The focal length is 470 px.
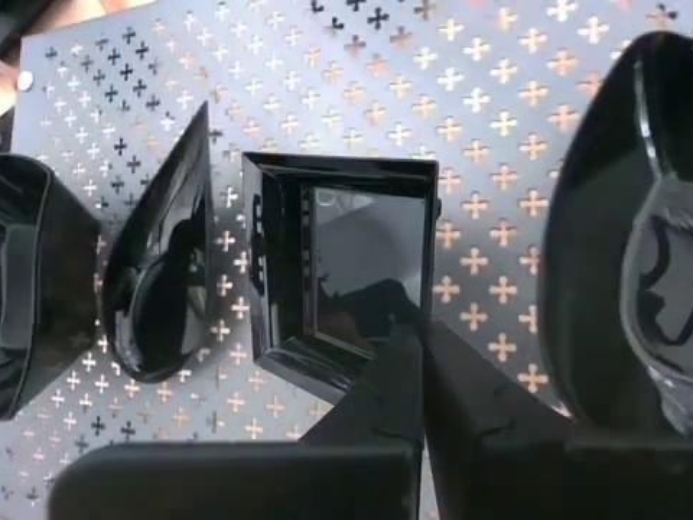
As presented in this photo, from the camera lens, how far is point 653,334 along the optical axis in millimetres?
107

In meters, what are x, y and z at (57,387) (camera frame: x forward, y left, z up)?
(0.193, 0.116, -0.051)

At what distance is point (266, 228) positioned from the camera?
0.136 m

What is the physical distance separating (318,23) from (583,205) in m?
0.112

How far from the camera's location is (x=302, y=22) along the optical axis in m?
0.165

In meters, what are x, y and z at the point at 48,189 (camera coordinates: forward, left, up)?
(0.158, 0.097, 0.023)

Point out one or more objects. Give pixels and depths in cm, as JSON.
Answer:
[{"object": "small square plate", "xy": [337, 267], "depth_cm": 13.9}, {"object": "teardrop plate", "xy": [159, 267], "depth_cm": 16.3}]

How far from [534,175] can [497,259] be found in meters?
0.025

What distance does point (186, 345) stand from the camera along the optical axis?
0.162 meters

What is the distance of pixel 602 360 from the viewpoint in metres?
0.103

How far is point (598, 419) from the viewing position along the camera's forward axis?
0.098 m

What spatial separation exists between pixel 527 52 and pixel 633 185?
52 mm

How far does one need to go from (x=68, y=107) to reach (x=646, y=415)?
241 mm

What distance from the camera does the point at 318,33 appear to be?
0.531ft

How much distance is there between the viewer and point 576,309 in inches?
3.99

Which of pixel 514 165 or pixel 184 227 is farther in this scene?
pixel 184 227

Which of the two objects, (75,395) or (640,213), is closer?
(640,213)

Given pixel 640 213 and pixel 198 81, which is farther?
pixel 198 81
